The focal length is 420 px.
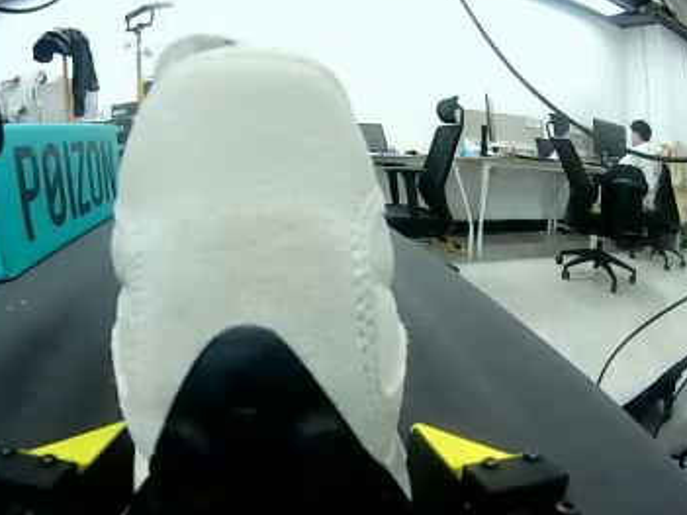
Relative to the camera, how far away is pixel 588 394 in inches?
6.48

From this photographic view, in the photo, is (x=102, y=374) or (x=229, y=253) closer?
(x=229, y=253)

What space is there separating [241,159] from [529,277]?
2848 mm

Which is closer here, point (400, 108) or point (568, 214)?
point (568, 214)

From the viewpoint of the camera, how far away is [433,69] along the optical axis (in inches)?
122.82

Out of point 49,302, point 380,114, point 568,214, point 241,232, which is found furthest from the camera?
point 380,114

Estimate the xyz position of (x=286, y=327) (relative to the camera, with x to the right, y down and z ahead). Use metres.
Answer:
(-0.009, 0.011, 0.063)

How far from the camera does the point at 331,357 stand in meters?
0.06

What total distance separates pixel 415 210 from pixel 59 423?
7.749 ft

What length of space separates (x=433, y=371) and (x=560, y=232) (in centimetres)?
409.8

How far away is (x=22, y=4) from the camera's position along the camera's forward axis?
2222mm

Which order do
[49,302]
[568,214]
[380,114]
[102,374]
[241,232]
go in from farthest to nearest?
[380,114] → [568,214] → [49,302] → [102,374] → [241,232]

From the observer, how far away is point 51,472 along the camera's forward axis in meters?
0.05

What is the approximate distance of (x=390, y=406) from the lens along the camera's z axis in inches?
2.75

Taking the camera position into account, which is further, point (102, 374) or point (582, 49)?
point (582, 49)

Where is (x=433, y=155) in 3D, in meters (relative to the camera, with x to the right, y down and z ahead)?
(0.538, -0.591, 2.332)

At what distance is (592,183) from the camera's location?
2310 mm

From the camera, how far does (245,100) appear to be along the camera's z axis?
0.06 meters

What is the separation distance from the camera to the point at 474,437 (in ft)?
0.46

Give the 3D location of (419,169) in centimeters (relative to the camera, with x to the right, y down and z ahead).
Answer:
(44.0, -49.4, 227.6)

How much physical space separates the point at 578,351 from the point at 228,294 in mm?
2027

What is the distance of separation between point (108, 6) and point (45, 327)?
3.43m

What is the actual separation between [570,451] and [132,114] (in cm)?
300.8
